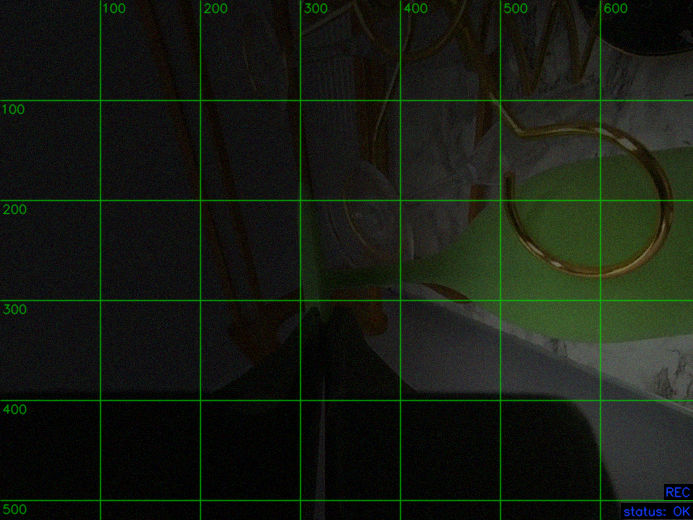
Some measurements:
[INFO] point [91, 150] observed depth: 520 millimeters
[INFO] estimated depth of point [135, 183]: 561 millimeters
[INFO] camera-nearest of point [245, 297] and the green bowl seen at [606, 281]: The green bowl seen at [606, 281]
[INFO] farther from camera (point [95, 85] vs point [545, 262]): Point [95, 85]
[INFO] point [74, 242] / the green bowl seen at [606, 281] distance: 586 millimeters
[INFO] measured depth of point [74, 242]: 533 millimeters
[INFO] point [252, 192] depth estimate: 581 millimeters
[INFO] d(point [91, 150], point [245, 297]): 263 millimeters
